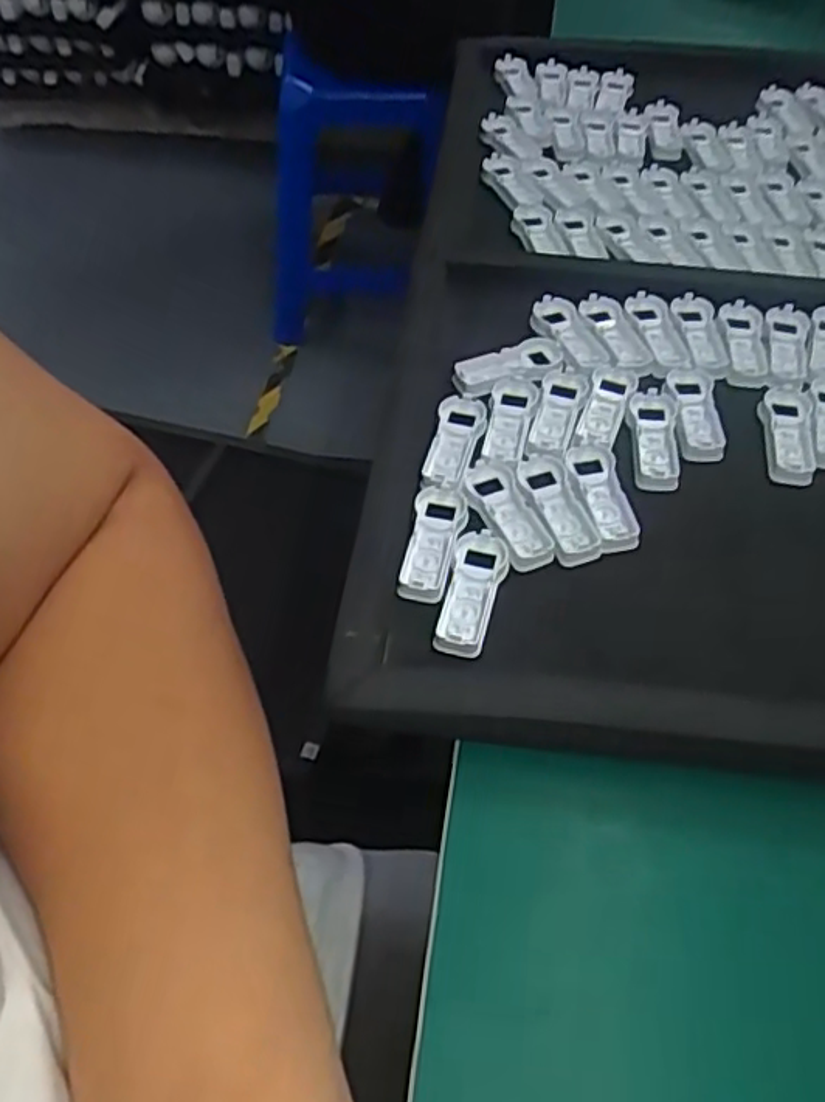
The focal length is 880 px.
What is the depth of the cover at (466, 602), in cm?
34.9
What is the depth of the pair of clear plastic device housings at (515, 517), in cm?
37.3
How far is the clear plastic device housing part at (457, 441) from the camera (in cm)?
39.6
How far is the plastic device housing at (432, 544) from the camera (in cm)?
36.5
